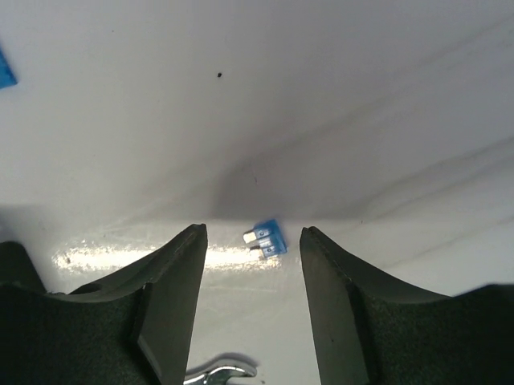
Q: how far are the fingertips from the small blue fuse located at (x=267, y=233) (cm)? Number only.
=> 1.7
